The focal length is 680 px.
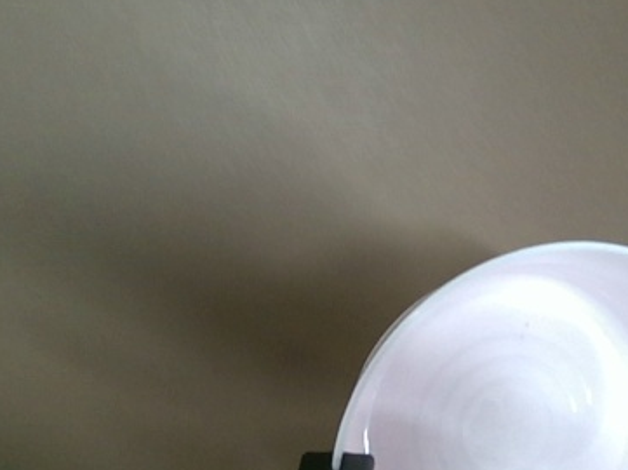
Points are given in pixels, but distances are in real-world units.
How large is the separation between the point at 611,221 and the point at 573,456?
0.12 metres

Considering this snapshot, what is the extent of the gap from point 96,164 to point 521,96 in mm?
165

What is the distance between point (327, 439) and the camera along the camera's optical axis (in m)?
0.28

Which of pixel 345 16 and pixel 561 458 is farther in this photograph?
pixel 345 16

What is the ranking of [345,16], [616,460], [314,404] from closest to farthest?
1. [616,460]
2. [345,16]
3. [314,404]

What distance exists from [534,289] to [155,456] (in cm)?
17.4

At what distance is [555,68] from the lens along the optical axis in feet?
0.85

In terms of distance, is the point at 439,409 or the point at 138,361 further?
the point at 138,361

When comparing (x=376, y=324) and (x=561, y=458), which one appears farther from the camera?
(x=376, y=324)

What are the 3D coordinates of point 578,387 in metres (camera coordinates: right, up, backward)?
(0.077, -0.044, -0.190)

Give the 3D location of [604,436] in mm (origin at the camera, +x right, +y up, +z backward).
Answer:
(85, -59, -190)

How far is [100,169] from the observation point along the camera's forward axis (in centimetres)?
26.1

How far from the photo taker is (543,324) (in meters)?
0.19

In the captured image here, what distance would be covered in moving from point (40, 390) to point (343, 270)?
5.02 inches

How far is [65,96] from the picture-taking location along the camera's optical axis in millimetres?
257

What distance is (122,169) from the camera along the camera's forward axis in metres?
0.26

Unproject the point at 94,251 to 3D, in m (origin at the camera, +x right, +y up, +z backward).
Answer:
(-0.083, -0.006, -0.266)

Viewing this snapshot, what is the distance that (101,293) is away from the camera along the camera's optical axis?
10.57 inches

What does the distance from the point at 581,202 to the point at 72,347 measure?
8.31 inches

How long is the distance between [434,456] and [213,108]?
148 millimetres

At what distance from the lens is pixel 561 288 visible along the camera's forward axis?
18.2 centimetres

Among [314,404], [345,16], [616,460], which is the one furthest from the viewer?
[314,404]

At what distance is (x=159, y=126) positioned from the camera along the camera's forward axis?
259 mm
